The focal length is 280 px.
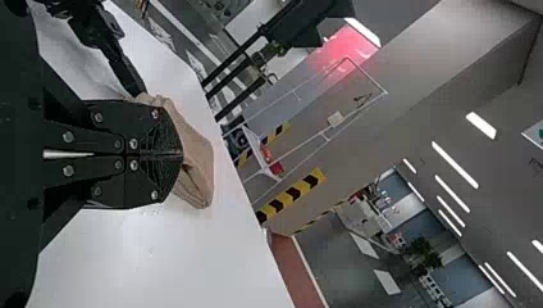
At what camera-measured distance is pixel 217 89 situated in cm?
259.1

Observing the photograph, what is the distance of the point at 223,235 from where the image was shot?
21.01 inches

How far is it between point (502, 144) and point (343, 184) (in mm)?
2524

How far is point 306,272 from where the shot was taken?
3.001 metres

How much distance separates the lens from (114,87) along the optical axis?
57.8 centimetres

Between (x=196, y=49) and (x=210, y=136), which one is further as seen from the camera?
(x=196, y=49)

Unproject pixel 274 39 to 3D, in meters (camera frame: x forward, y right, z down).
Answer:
(2.242, -0.008, -0.917)

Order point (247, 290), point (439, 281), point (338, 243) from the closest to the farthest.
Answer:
point (247, 290) < point (338, 243) < point (439, 281)

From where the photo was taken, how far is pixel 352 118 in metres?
2.385

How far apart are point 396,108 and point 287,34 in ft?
3.438

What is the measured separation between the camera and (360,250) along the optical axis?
6.248m

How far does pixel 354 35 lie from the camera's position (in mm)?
2729

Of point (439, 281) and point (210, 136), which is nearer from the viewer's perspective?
point (210, 136)

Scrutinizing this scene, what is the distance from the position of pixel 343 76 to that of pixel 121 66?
2352 mm

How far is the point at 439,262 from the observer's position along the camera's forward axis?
1257.4cm

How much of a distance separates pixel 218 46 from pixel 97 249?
25.213ft

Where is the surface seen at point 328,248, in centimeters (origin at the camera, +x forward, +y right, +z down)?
(429.4, 81.7, 147.5)

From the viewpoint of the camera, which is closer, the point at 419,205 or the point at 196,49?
the point at 196,49

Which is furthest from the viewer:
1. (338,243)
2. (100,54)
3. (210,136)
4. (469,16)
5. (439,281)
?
(439,281)

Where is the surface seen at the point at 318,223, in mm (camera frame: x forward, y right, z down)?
(4756, 728, 1215)

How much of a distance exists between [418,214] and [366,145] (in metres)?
13.248

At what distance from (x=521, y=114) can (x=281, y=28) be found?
2.636 m

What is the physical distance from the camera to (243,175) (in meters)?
2.736
